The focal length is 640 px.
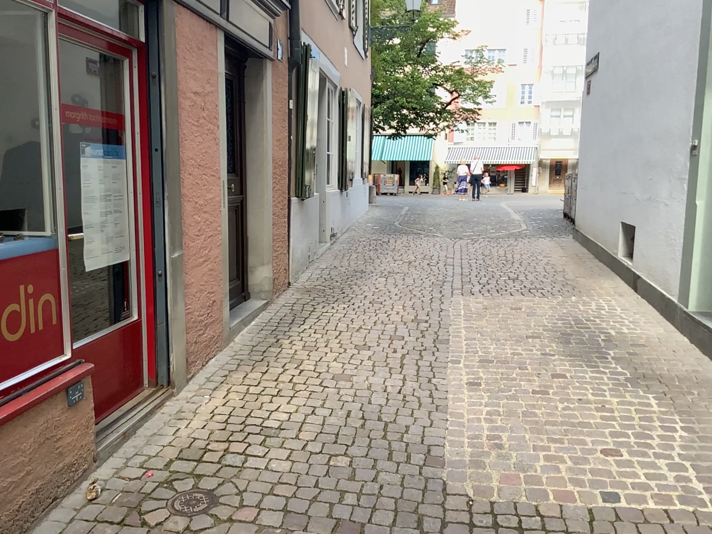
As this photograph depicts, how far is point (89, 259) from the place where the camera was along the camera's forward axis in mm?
2925

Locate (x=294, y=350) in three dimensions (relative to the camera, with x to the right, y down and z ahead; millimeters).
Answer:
(-418, 563, 4358)

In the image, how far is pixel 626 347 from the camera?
450cm

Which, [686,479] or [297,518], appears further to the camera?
[686,479]

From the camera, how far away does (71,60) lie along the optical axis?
3.45 metres

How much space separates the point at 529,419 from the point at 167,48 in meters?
2.73

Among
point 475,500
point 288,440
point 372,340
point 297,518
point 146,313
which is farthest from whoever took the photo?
point 372,340

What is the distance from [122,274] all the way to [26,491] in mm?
1417

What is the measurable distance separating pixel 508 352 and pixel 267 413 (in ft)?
5.92

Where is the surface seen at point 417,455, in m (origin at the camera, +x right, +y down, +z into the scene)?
(0.29, 0.87, 2.98)

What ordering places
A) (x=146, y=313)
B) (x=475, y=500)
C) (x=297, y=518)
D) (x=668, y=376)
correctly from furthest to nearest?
(x=668, y=376)
(x=146, y=313)
(x=475, y=500)
(x=297, y=518)

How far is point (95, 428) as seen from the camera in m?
2.82

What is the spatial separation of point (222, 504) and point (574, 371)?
2420 mm

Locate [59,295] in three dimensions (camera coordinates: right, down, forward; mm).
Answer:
(-1239, 120, 2676)

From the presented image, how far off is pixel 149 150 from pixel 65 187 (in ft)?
2.40

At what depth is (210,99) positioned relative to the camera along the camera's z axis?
3895 mm

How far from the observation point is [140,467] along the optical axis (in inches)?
109

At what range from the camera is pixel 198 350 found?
12.8 ft

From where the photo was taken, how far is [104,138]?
3052 mm

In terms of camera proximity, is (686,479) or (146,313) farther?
(146,313)

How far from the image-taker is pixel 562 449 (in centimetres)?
301

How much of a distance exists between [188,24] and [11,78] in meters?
1.00

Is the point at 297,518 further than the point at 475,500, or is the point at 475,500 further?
the point at 475,500
